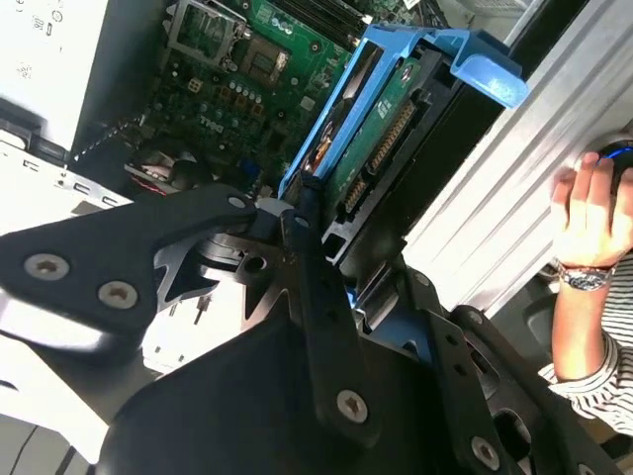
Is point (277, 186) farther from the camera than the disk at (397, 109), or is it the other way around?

point (277, 186)

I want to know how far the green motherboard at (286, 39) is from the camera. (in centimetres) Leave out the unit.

38.2

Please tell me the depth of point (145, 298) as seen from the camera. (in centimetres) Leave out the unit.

7.0

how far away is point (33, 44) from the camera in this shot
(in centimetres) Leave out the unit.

25.8

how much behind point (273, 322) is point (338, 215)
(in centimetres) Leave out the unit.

5.0

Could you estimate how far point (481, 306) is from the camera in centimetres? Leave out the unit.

57.5

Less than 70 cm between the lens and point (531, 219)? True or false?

True.

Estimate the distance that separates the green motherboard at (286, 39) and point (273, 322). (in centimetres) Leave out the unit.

36.7

